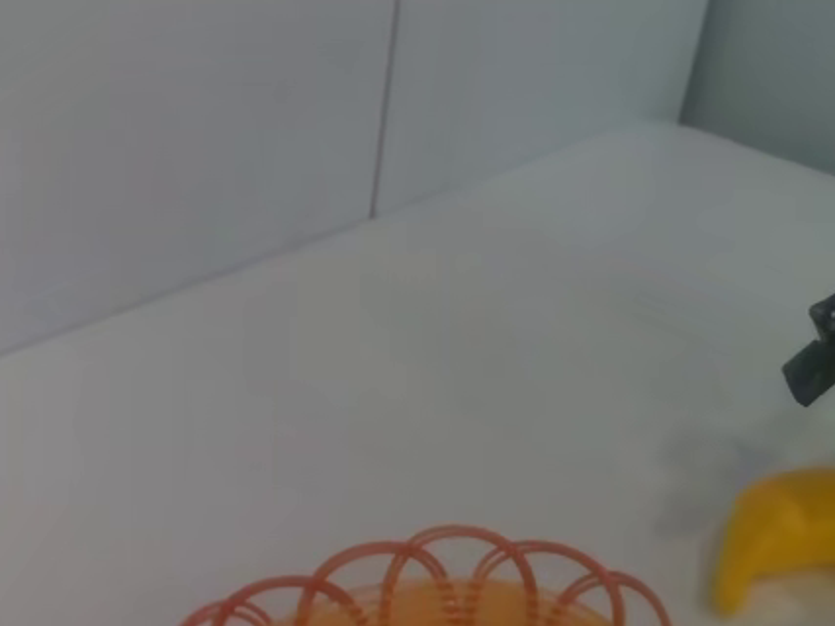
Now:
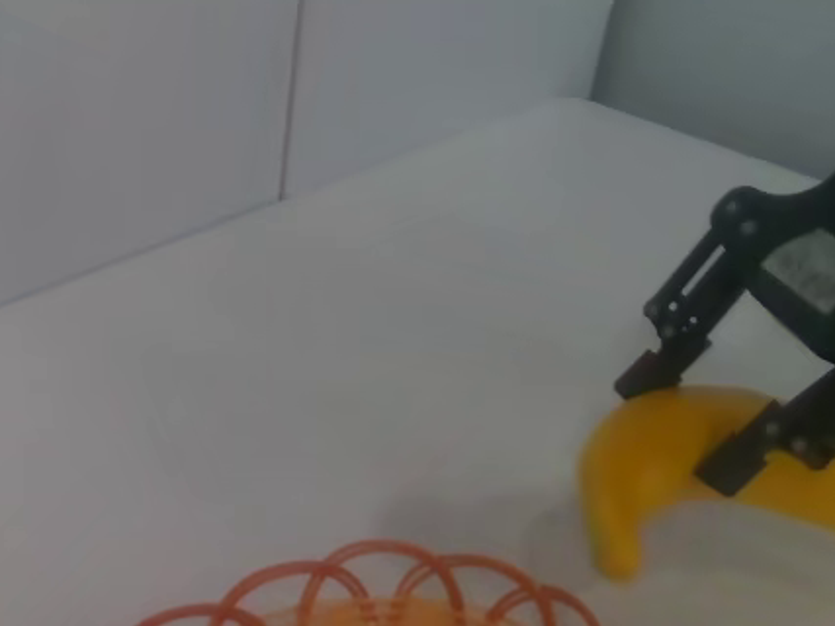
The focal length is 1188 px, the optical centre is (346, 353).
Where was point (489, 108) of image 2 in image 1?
[578, 130]
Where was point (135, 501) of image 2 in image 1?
[235, 491]
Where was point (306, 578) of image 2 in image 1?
[390, 557]
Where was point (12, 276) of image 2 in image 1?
[125, 285]
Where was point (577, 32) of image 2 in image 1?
[667, 56]
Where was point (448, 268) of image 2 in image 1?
[534, 283]
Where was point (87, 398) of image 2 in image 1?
[191, 397]
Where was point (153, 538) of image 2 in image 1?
[251, 525]
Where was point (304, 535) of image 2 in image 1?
[390, 526]
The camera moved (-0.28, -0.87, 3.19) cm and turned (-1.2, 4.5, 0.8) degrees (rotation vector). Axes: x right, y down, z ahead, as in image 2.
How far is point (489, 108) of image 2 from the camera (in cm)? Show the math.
In image 1: (578, 130)
Lens distortion: small
Corrected for the turn = (578, 130) rotated by (1.2, -4.5, -0.8) degrees = (480, 104)
Disparity in x = 480 - 489 = -9 px, too small to triangulate
Estimated depth ≈ 84.5 cm
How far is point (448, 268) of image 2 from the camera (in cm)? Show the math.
In image 1: (534, 283)
Lens distortion: small
Corrected for the turn = (534, 283) rotated by (1.2, -4.5, -0.8) degrees = (438, 257)
Disparity in y = 257 - 268 = -11 px
Pixels from centre = 257 - 353 = -96 px
Depth = (focal length · move down - pixels from centre · move ahead) / disparity = (1188 · (-0.87) - (-96) · 3.19) / (-11) = (-1033.56 - (-306.24)) / (-11) = -727.32 / (-11) = 66.1 cm
